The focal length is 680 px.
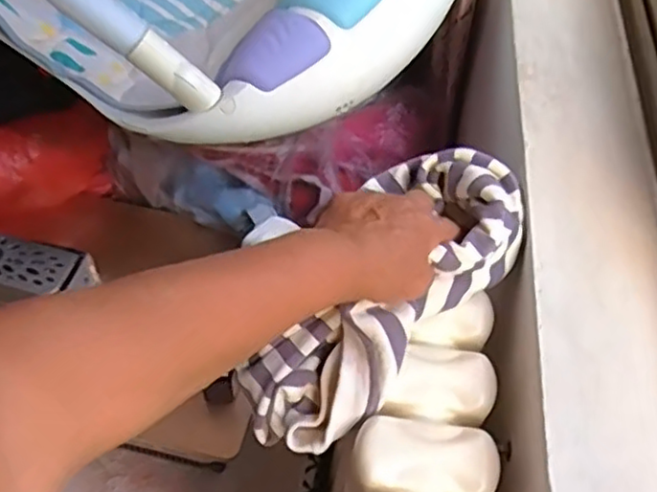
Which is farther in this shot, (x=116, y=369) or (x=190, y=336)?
(x=190, y=336)

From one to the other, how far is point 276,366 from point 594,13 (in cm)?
48.8

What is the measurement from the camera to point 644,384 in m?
0.436

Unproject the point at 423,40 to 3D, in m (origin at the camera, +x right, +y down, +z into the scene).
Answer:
(0.095, -0.205, 0.676)

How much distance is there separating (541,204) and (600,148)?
8.9cm

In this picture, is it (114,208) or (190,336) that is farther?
(114,208)

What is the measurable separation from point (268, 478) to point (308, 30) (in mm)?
518

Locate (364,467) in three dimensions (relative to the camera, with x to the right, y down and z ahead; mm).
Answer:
(24, 146, 445)

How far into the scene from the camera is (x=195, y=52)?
0.768 metres

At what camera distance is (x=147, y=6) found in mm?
776

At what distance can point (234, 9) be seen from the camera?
78.9 centimetres

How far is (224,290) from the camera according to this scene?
1.091ft

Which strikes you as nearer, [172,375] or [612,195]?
[172,375]

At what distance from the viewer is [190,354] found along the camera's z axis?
0.310m

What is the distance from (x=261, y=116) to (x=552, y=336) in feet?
1.072

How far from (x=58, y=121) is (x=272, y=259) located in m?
0.618

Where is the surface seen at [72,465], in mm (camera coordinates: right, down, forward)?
(-105, 90, 276)

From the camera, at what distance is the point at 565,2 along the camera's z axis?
0.701 metres

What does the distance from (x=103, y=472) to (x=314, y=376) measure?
43.4 cm

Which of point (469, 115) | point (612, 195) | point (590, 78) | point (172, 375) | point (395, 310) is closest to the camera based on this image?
point (172, 375)

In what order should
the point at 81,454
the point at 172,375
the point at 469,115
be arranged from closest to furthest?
the point at 81,454 → the point at 172,375 → the point at 469,115

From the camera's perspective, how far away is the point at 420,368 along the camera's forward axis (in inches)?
19.06

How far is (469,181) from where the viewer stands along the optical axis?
0.490 m
